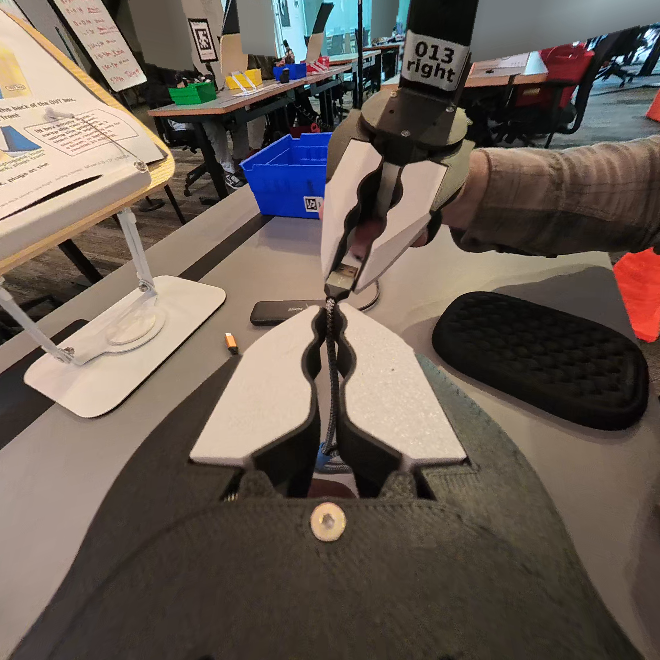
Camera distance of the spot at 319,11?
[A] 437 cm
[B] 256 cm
[B]

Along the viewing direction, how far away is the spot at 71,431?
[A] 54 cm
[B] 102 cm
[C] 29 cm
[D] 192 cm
[C]

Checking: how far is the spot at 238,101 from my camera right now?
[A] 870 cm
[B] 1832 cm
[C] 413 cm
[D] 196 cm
[D]

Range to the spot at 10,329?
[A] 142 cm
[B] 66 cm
[A]

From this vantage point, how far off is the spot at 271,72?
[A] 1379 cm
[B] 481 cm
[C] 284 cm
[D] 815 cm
[C]

